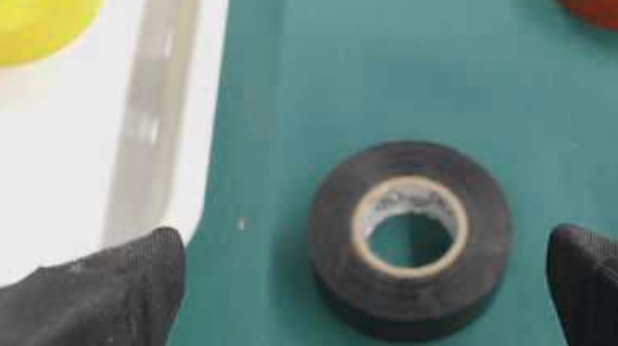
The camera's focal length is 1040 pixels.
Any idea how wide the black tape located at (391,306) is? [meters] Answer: 0.064 meters
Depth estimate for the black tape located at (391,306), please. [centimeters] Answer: 32.2 centimeters
